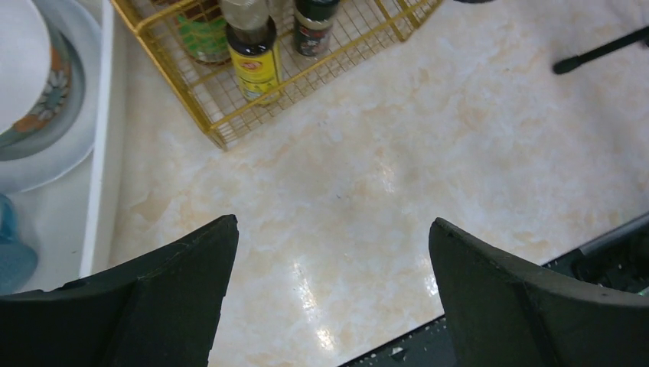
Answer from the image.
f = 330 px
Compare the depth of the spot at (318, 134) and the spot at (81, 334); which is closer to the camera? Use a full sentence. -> Depth-wise, of the spot at (318, 134) and the spot at (81, 334), the nearer is the spot at (81, 334).
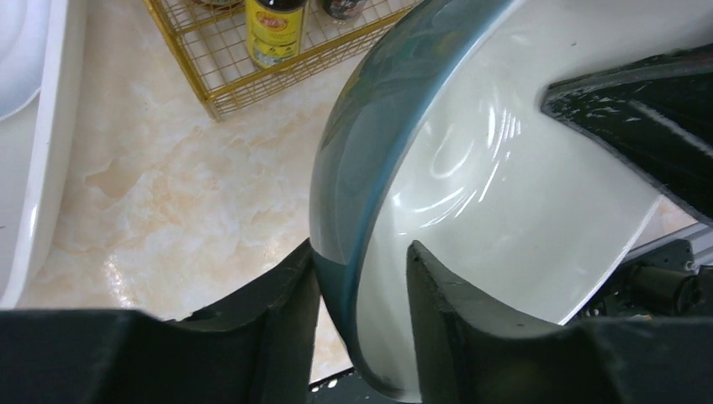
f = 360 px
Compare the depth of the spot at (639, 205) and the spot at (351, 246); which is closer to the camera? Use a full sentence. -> Depth-wise, of the spot at (639, 205) and the spot at (351, 246), the nearer is the spot at (351, 246).
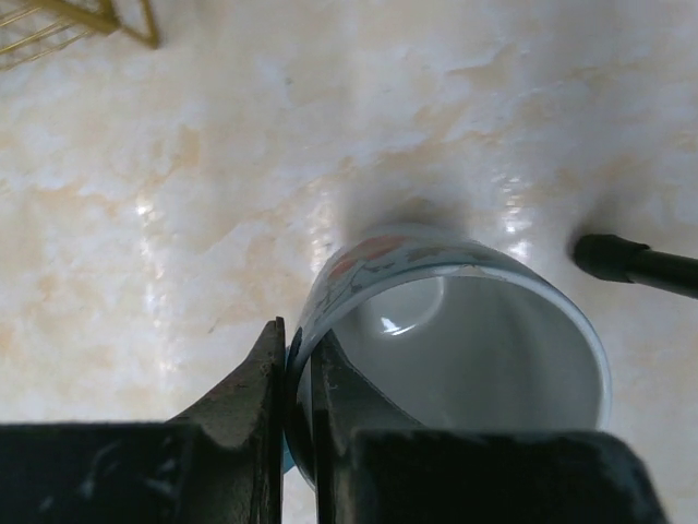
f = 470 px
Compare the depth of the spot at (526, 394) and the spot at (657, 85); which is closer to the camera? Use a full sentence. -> Depth-wise, of the spot at (526, 394) and the spot at (657, 85), the nearer is the spot at (526, 394).
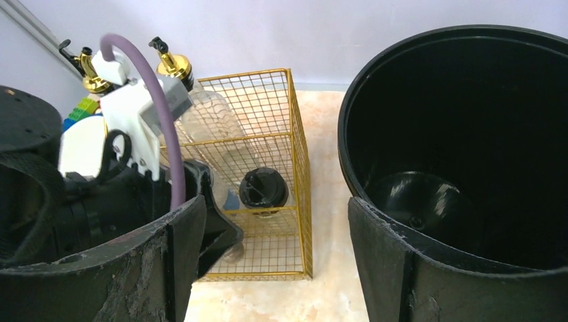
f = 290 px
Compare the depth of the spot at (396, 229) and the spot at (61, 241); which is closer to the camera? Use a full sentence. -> Depth-wise, of the spot at (396, 229) and the spot at (61, 241), the nearer is the spot at (396, 229).
